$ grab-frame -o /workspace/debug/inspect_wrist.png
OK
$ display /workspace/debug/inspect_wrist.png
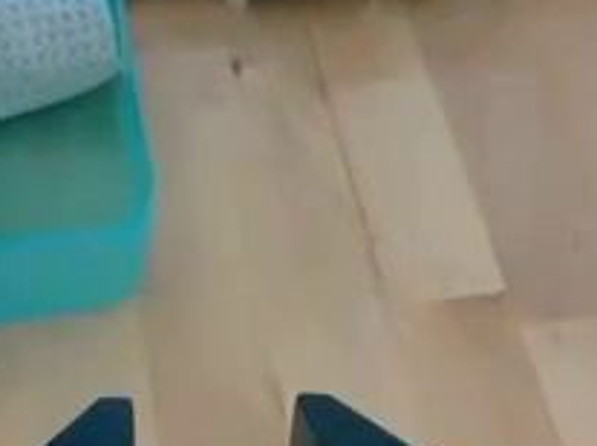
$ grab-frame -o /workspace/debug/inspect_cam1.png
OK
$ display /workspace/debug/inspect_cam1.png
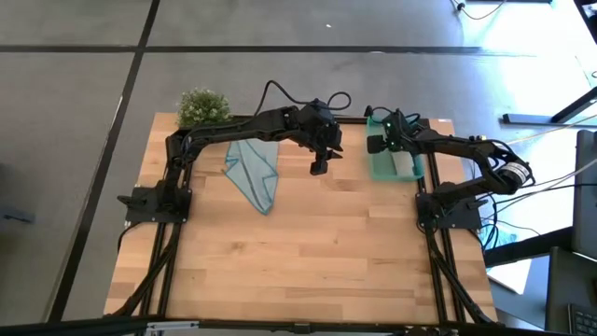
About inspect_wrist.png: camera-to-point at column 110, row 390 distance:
334 millimetres.
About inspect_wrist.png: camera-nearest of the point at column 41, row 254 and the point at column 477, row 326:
The point at column 41, row 254.
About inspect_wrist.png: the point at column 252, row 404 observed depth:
337 millimetres.
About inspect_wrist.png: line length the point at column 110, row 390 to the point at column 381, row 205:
133 millimetres.
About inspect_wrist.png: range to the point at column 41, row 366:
337 millimetres.
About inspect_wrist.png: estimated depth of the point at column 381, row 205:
389 millimetres.
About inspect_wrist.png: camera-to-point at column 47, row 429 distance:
324 millimetres.
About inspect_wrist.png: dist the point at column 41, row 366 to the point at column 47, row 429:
25 millimetres.
